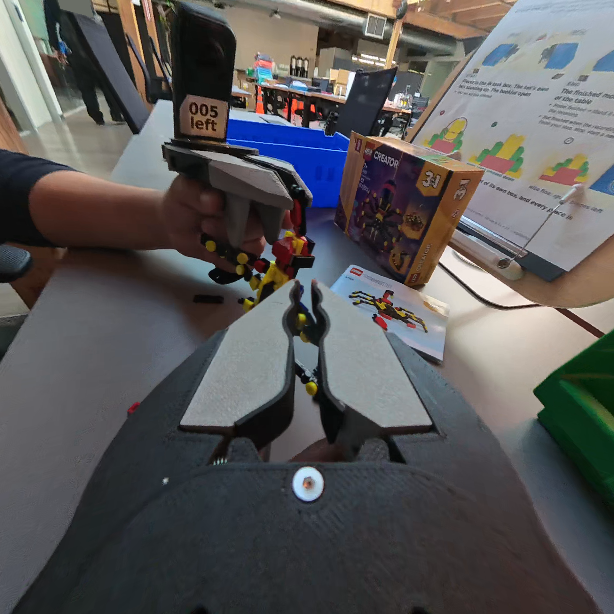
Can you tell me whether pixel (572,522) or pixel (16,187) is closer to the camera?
Pixel (572,522), it seems.
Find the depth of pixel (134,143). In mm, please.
Its depth is about 673mm.
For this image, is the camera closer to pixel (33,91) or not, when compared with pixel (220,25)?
no
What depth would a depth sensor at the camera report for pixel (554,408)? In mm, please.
186mm from the camera.
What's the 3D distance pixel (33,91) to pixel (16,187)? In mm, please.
That's roughly 5411mm.
